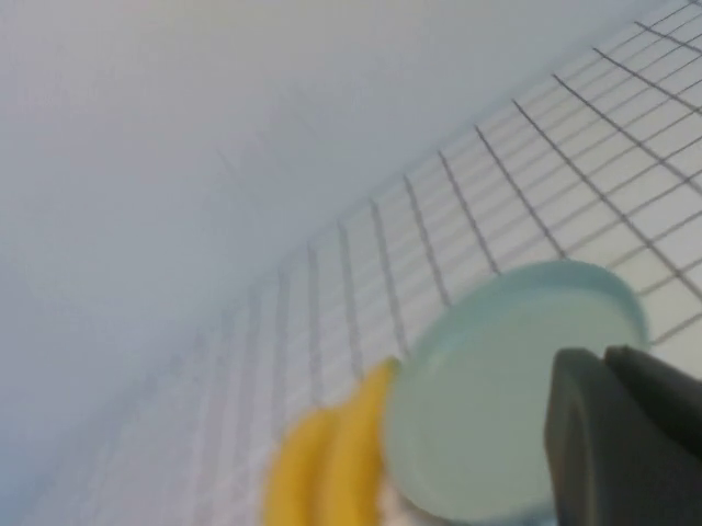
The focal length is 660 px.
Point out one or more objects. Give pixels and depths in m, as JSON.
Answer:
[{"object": "blue-green plate", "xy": [483, 393], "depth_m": 0.434}, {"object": "bananas", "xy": [329, 460], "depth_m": 0.450}]

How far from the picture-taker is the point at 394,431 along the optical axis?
449 mm

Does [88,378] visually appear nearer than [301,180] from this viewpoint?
No

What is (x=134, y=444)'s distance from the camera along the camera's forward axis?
0.769 meters

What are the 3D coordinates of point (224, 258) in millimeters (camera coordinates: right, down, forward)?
(-154, -24, 822)

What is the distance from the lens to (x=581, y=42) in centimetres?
72.5

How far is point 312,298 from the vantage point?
28.73 inches

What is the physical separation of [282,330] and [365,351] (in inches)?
6.78

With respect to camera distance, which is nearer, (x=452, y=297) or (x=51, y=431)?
(x=452, y=297)

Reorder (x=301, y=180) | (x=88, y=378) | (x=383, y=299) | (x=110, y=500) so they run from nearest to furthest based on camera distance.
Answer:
1. (x=383, y=299)
2. (x=110, y=500)
3. (x=301, y=180)
4. (x=88, y=378)

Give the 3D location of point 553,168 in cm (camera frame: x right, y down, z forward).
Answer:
(18.1, -9.7, 59.2)

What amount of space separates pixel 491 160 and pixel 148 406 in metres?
0.504

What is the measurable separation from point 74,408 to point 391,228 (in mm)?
511

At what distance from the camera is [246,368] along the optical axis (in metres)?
0.718

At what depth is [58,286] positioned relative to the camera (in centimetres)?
81.8

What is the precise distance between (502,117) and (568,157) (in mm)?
179

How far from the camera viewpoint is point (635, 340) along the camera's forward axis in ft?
1.239

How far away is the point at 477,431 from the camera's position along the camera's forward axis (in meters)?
0.415
